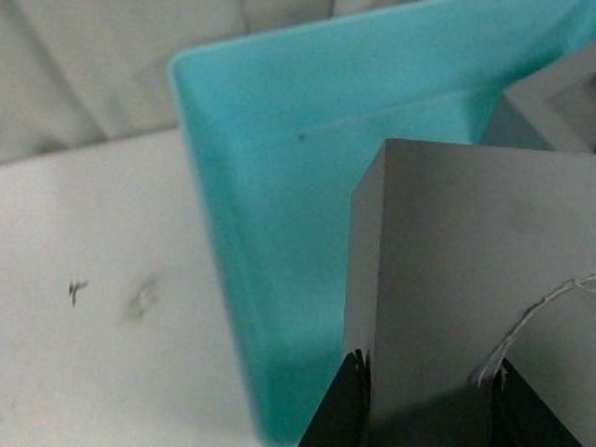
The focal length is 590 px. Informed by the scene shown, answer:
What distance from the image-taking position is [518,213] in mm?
95

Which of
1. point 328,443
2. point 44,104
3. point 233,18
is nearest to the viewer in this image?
point 328,443

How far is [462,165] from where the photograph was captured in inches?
3.81

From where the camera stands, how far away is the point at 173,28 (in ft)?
1.149

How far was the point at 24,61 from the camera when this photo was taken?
357 mm

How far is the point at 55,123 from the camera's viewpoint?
42.3cm

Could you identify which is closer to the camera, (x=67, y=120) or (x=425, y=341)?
(x=425, y=341)

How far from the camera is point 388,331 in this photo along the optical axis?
0.091 m

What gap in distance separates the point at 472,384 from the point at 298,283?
0.310m

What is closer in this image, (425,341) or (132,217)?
(425,341)

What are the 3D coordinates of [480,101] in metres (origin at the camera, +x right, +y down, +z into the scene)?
(0.144, -0.096, 0.453)

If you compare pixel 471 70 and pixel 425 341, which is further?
pixel 471 70

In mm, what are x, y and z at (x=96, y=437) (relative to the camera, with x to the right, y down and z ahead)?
(-122, 130, 368)

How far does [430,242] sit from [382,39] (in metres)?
0.317

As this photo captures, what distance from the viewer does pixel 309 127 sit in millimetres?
445

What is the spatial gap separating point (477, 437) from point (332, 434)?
0.027 metres

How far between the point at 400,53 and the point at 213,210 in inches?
6.92

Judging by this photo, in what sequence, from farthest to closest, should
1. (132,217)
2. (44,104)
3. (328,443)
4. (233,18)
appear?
(132,217) > (44,104) > (233,18) > (328,443)

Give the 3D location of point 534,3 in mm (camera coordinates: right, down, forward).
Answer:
(162, -151, 390)

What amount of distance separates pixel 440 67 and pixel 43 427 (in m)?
0.356

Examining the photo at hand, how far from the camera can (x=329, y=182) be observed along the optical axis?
0.428 m

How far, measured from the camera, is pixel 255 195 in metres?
0.426

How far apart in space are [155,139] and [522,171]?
0.389m
